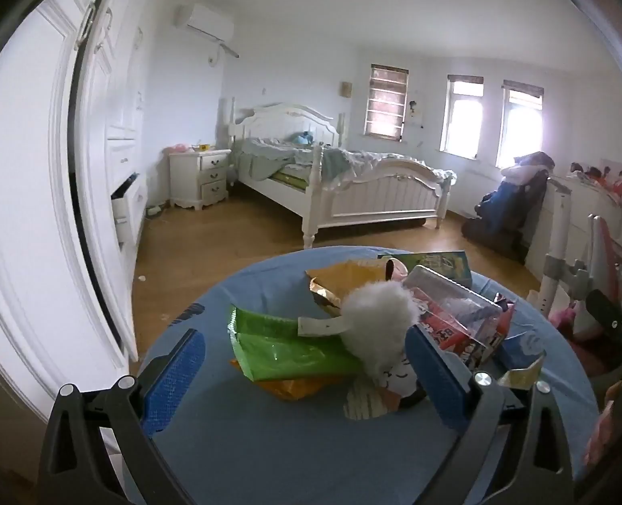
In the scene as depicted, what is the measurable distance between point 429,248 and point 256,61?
311.0 cm

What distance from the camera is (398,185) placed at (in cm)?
194.2

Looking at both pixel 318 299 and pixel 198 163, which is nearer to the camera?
pixel 318 299

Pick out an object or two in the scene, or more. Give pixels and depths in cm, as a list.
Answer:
- blue-covered table (270, 455): 11.7 cm
- green wrapper (282, 345): 15.7 cm

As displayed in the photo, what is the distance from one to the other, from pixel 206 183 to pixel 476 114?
372.5cm

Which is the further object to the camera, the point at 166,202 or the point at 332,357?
the point at 166,202

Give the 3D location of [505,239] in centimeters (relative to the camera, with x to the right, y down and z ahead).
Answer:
(209.5, -15.7, 205.1)

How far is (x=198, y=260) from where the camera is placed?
55.10 inches

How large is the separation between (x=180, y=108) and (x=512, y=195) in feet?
11.693

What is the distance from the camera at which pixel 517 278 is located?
168.0 centimetres

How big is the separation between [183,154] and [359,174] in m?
1.633

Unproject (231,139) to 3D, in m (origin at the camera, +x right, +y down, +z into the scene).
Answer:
(-0.991, -1.429, 2.770)

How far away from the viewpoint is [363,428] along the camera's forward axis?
14.1 centimetres

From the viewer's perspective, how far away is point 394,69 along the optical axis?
10.170 ft

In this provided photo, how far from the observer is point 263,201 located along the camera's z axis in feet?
8.568

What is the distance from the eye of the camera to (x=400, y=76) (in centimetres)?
313.4

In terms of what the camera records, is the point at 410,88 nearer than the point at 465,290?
No

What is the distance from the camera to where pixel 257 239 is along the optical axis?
1.748m
